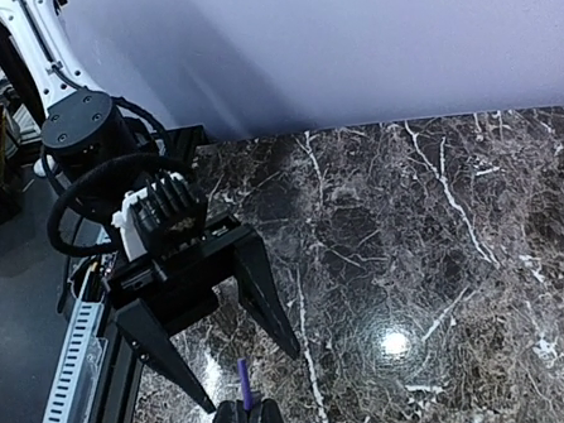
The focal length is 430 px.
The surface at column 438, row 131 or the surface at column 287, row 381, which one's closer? the surface at column 287, row 381
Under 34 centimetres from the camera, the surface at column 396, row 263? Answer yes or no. no
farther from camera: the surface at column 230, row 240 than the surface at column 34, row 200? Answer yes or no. no
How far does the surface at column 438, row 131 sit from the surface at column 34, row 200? 72.2 centimetres
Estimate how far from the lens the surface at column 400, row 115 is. 72.8 centimetres
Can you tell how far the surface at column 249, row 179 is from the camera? 64.8 centimetres
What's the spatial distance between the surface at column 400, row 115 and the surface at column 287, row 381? 49.5 centimetres
